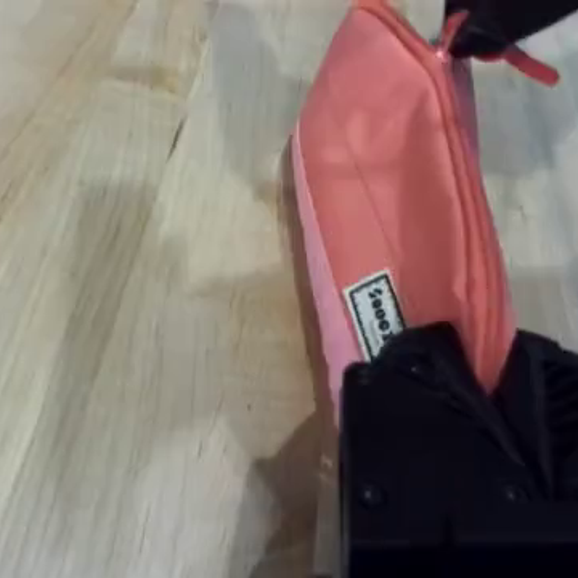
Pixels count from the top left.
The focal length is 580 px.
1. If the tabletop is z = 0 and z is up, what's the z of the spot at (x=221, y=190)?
Its height is 0.0 centimetres.
